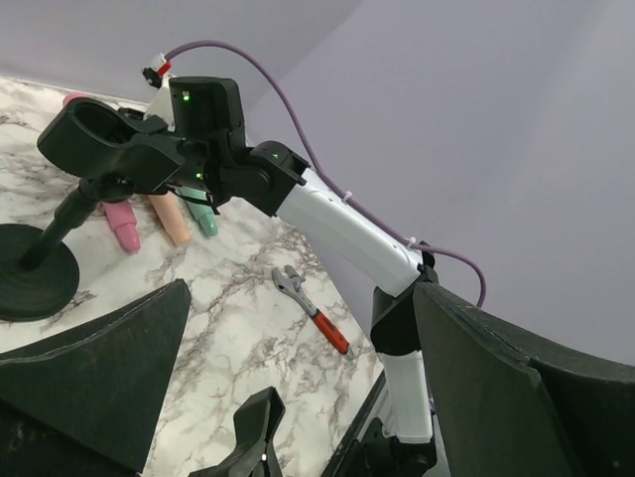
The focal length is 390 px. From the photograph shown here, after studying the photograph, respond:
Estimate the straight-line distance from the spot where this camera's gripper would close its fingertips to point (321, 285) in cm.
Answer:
75.2

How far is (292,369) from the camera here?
26.22 inches

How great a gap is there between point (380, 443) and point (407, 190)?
51.5cm

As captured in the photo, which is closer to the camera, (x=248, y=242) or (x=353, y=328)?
(x=248, y=242)

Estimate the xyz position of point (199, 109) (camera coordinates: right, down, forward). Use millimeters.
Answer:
(-126, -139, 405)

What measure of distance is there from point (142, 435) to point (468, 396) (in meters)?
0.090

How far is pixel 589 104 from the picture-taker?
69.7cm

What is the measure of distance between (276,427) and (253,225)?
0.572 m

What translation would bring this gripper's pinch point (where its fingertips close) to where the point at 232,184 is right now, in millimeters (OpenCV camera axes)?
(-89, -83, 273)

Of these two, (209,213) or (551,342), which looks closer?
(551,342)

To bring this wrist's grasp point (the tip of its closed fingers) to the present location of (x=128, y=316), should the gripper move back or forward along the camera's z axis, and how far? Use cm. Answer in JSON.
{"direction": "back", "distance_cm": 4.5}

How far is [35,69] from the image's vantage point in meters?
0.544

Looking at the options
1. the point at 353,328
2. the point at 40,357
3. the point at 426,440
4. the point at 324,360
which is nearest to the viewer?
the point at 40,357

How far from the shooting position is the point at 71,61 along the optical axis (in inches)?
22.26

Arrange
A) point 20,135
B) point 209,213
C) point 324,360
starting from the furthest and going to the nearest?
1. point 324,360
2. point 209,213
3. point 20,135

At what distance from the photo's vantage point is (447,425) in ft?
0.364

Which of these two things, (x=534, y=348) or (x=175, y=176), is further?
(x=175, y=176)

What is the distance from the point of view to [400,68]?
0.836m

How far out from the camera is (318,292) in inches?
34.21

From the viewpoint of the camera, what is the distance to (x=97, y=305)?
45.4cm

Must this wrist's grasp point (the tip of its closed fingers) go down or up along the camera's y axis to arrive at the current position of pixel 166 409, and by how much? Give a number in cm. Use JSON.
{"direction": "down", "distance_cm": 17.7}

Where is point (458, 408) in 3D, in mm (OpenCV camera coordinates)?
(37, 44, 103)

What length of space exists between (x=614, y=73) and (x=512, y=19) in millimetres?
205

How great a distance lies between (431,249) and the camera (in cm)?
50.2

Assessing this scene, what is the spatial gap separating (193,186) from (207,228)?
21.9 centimetres

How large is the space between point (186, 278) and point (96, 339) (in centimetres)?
51.8

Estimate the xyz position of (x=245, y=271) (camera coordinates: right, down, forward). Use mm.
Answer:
(-135, 51, 705)
